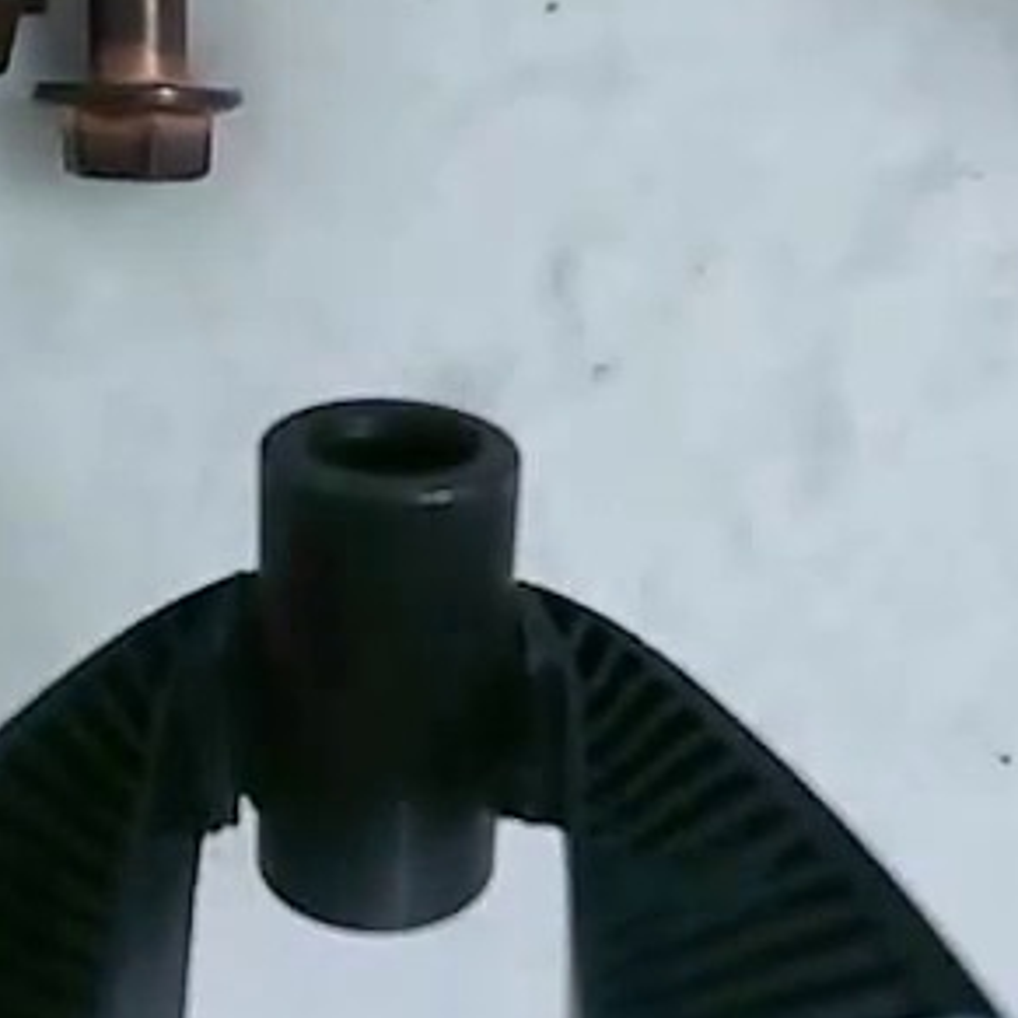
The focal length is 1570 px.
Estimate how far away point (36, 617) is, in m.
0.181
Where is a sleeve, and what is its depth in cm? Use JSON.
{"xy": [383, 512], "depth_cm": 11.1}
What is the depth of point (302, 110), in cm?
16.9
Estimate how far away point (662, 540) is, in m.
0.184
